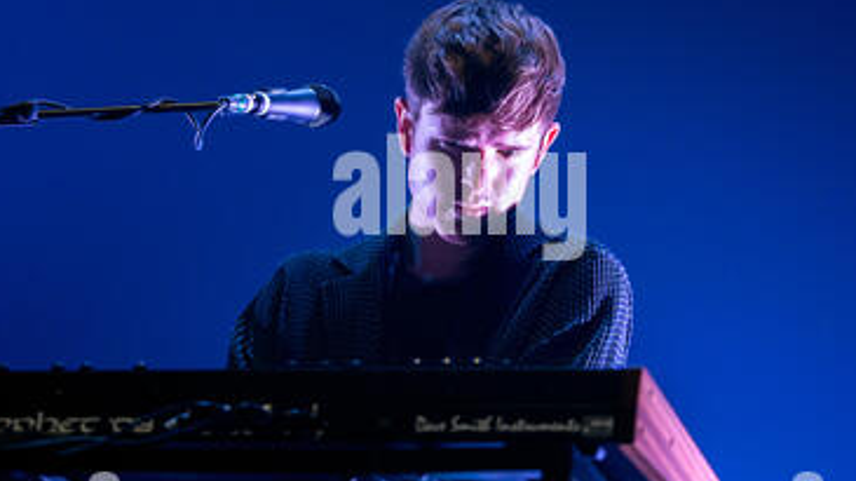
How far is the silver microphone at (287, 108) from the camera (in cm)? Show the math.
Edge pixels: (223, 113), (339, 101)
True span across the view: about 13.4 cm
Apparent span = sqrt((339 - 223)^2 + (113 - 101)^2) = 117 px
Focal length: about 3710 px
Distance = focal length * true span / apparent span = 3710 * 13.4 / 117 = 424.9 cm
